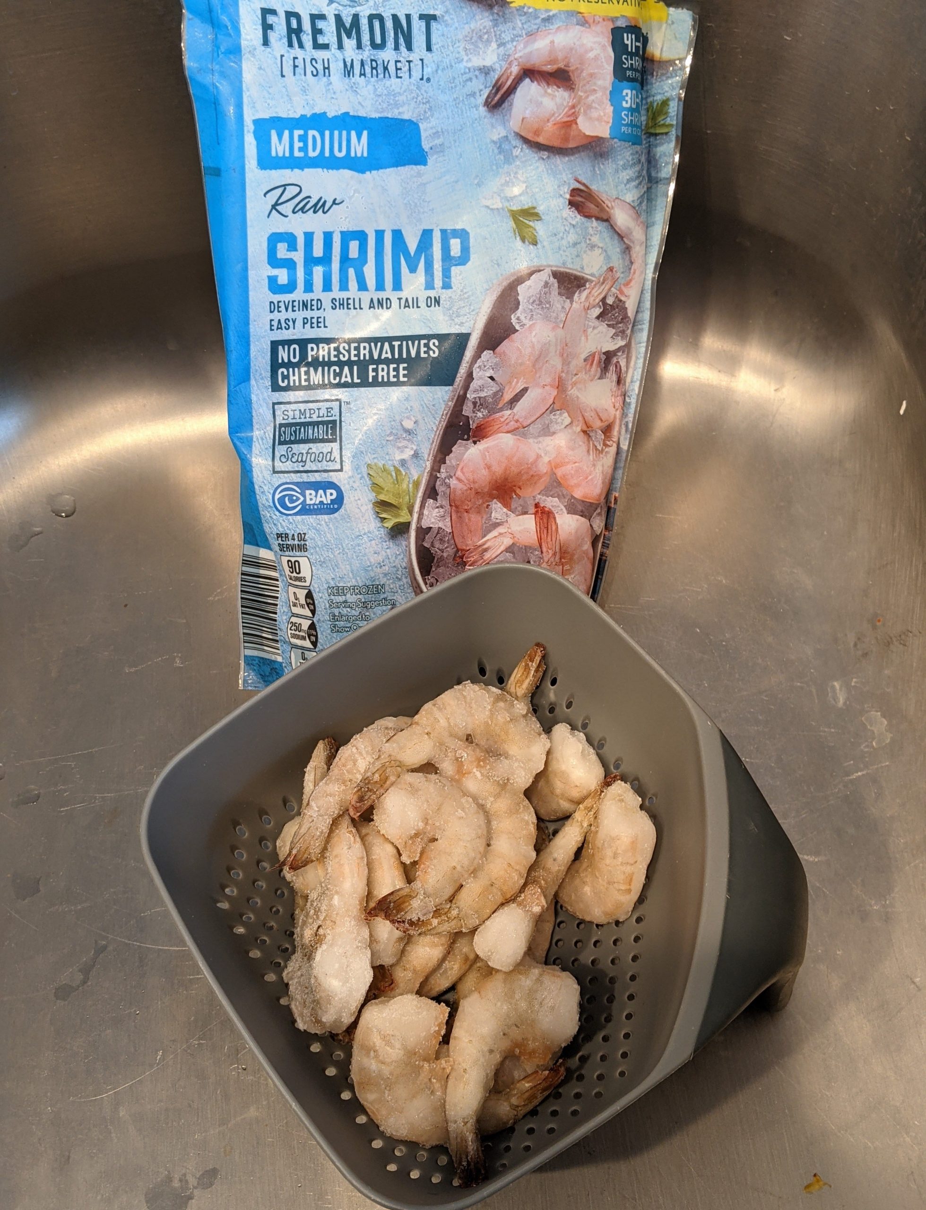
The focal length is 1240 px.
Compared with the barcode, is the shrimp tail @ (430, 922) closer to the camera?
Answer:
Yep
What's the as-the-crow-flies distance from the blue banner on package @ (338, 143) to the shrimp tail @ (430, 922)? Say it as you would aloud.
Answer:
Twenty-four centimetres
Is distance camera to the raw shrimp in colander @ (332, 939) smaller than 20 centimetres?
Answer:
Nope
